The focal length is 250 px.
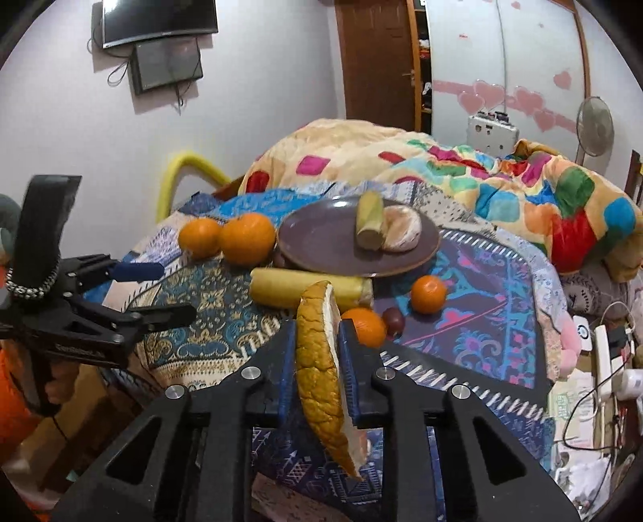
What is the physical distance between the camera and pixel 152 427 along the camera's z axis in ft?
0.163

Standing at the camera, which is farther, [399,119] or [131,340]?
[399,119]

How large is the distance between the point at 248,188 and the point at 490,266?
74.3cm

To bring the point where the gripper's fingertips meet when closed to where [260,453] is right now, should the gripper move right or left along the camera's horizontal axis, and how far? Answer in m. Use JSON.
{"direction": "left", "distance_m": 0.035}

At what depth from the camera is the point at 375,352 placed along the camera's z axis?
0.091 m

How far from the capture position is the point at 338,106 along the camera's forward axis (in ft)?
7.968

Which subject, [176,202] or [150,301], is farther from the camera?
[176,202]

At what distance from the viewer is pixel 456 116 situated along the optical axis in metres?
1.454

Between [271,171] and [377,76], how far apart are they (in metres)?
2.237

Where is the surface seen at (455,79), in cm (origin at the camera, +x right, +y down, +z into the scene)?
(108.8, -143.8, 126.4)

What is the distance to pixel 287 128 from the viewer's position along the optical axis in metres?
1.853

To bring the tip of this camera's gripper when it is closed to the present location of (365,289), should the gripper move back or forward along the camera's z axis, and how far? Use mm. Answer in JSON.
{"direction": "forward", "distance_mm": 56}

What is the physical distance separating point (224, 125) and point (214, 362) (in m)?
1.576

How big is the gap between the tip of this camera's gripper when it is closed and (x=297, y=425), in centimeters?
6.6

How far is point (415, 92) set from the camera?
150.3cm

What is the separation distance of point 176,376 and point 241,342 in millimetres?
65

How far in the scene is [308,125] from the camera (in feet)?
2.755

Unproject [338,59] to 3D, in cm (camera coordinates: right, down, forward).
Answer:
(26.8, -229.0, 203.7)

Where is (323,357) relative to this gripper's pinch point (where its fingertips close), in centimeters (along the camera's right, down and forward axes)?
(0.3, 0.1, -3.1)

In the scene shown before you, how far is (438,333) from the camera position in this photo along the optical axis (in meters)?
0.185

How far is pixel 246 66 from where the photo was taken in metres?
1.247

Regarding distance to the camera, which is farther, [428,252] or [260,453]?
[428,252]

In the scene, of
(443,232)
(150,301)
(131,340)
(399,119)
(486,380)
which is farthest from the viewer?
(399,119)

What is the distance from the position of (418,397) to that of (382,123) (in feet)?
9.300

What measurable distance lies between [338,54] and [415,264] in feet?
9.652

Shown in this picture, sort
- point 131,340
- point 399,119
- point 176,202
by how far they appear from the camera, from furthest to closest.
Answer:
point 399,119, point 176,202, point 131,340

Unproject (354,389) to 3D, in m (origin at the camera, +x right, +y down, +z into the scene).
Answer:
(0.013, 0.040, 0.073)
